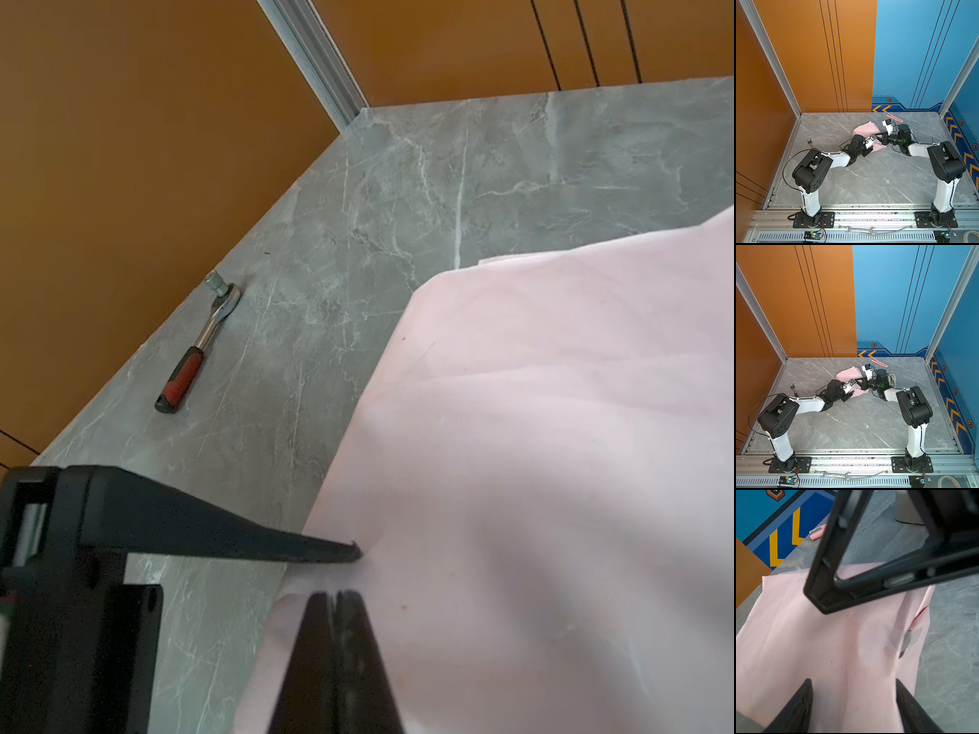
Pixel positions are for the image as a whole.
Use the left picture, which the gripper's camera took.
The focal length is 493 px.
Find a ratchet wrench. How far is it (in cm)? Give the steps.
Position in the image: (199, 346)
Endpoints: (170, 413), (226, 282)
Size in pixels = √((226 - 170)² + (413 - 282)²) = 142 px
Physical size ≈ 14.2 cm
Distance from the camera = focal length · physical size / size in pixels = 493 · 14.2 / 142 = 49.3 cm
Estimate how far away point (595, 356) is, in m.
0.153
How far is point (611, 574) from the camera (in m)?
0.116
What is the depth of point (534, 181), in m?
0.354
